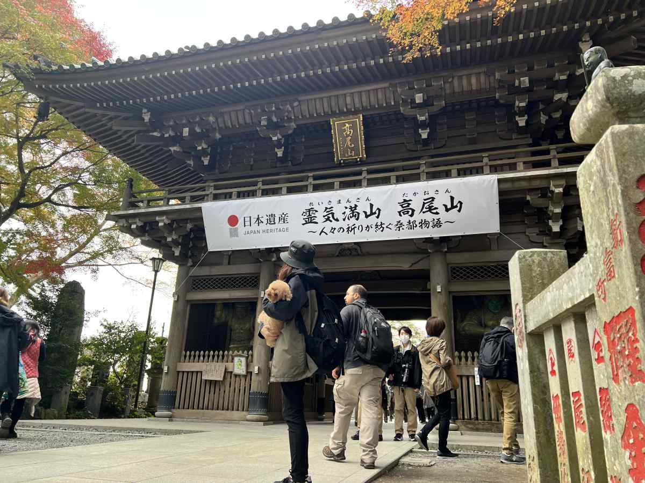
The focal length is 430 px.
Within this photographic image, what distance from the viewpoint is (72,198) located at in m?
15.1

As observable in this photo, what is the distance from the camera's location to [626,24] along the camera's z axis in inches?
297

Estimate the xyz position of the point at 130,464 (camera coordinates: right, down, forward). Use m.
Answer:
(-1.73, 2.02, 3.92)

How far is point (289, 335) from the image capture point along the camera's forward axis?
3.21 m

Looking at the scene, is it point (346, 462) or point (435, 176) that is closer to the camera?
point (346, 462)

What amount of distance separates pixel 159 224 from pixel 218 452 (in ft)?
22.8

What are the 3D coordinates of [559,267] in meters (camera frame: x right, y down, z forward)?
(1.37, 0.15, 2.51)

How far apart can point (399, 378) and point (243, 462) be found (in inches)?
138

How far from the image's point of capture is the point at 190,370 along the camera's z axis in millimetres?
10469

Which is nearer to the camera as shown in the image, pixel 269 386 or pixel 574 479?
pixel 574 479

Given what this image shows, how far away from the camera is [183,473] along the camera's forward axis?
141 inches

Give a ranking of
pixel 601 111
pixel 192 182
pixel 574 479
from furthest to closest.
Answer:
pixel 192 182, pixel 574 479, pixel 601 111

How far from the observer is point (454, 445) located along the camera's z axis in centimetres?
623

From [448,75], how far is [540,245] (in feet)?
13.0

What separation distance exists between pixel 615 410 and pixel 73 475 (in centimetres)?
363

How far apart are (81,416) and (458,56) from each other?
14338 mm

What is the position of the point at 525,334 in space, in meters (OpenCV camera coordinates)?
(1.14, 0.52, 2.43)

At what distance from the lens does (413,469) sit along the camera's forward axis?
445 cm

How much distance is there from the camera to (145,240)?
37.2 ft

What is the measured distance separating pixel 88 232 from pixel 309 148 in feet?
32.7

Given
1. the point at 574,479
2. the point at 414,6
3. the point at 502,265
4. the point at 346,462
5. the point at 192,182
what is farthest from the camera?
the point at 192,182

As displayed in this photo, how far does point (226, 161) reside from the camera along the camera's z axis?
11.8m
